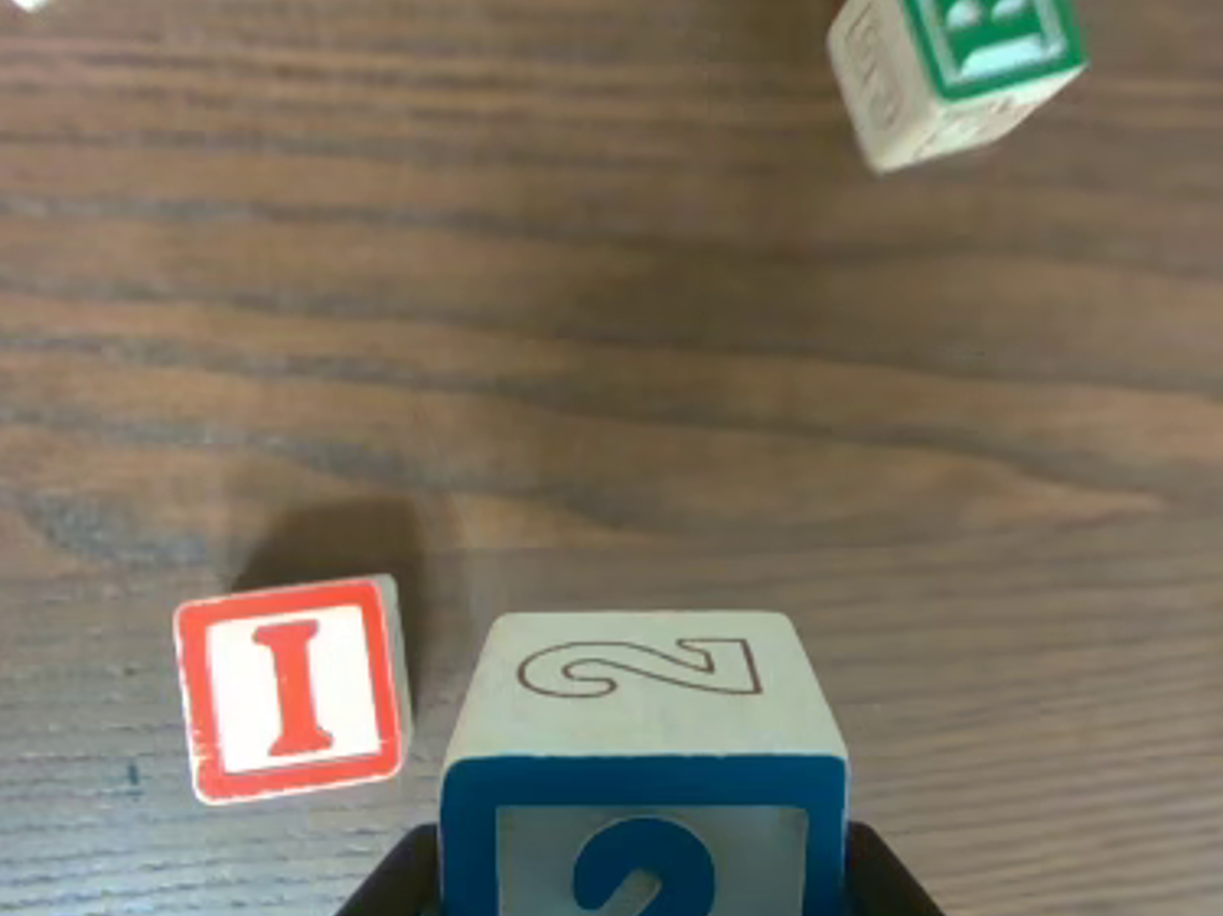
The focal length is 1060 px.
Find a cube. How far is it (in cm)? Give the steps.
Position in the image: (647, 754)
Endpoints: (441, 850), (843, 850)
Apparent size = 843 - 441 = 402 px
Actual size ≈ 2.9 cm
Distance from the camera = focal length * actual size / apparent size = 1060 * 2.9 / 402 = 7.6 cm
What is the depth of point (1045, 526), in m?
0.206
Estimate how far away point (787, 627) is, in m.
0.100
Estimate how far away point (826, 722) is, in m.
0.082
